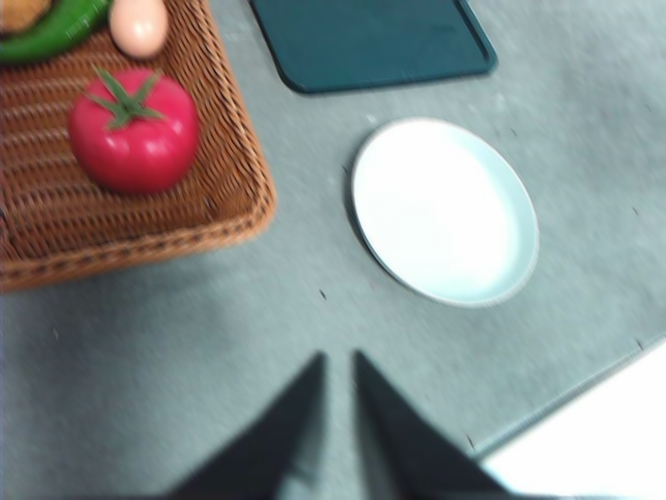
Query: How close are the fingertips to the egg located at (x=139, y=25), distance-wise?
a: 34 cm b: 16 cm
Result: a
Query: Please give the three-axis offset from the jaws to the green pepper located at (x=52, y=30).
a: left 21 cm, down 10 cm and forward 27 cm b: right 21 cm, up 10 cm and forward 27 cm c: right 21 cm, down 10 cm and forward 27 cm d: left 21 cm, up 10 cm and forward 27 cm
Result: d
